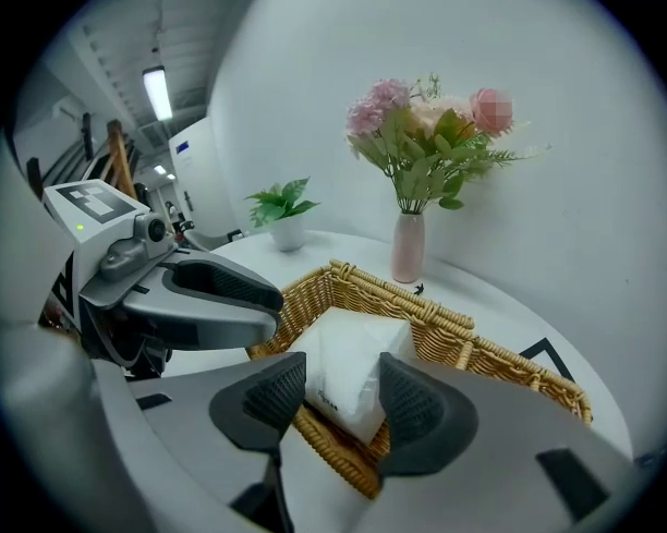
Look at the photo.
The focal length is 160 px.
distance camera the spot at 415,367 Depth: 2.7 inches.
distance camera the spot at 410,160 Depth: 7.0 inches.
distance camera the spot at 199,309 Depth: 3.1 inches.
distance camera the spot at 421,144 Depth: 5.9 inches.
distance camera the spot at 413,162 Depth: 6.9 inches.
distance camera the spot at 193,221 Depth: 87.9 inches.
